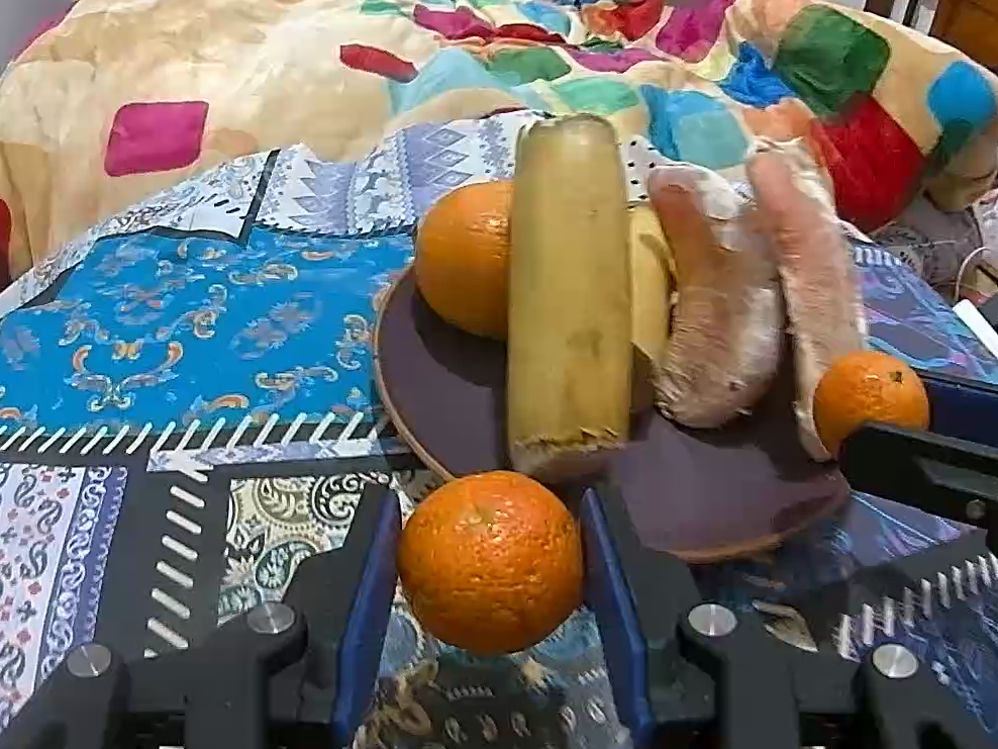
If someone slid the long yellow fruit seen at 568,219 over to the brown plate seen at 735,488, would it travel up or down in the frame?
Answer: down
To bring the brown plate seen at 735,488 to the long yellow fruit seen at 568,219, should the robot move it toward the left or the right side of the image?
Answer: left
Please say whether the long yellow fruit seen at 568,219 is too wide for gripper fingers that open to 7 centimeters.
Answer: no
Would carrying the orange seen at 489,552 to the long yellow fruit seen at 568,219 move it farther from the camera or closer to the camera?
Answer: farther
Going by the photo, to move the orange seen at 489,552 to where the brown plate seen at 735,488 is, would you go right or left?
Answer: right
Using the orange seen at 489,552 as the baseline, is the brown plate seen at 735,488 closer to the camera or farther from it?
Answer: farther
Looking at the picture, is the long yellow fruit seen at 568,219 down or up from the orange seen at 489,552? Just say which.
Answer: up
